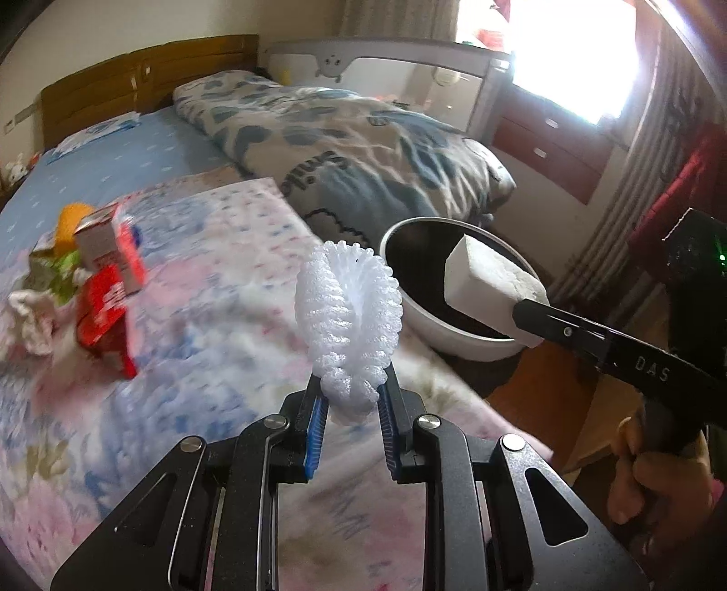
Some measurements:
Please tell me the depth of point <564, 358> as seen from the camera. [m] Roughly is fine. 1.05 metres
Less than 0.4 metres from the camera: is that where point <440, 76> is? no
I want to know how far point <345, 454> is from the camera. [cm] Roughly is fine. 16 centimetres
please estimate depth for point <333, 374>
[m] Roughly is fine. 0.10 metres
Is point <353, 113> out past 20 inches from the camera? yes
